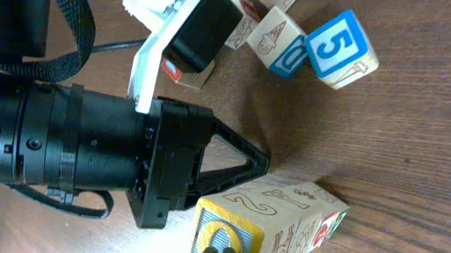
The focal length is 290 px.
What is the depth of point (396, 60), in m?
0.173
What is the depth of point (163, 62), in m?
0.261
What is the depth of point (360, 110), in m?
0.185
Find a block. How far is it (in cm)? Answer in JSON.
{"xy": [342, 54], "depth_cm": 16.4}
